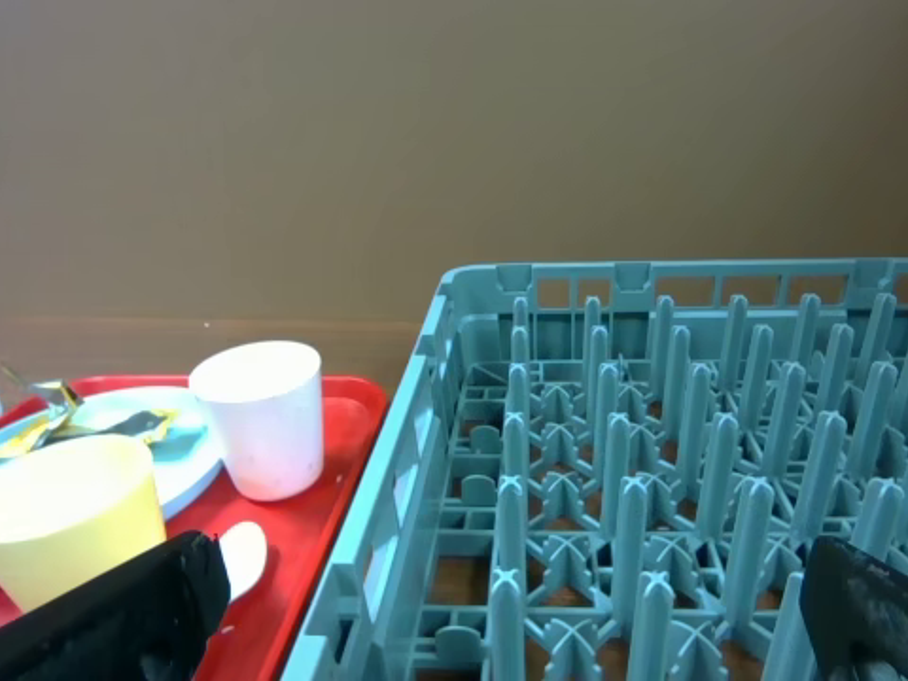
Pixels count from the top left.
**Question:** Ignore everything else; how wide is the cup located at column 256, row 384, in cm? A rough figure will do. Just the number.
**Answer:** 6

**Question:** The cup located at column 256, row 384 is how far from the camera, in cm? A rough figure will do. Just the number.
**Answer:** 37

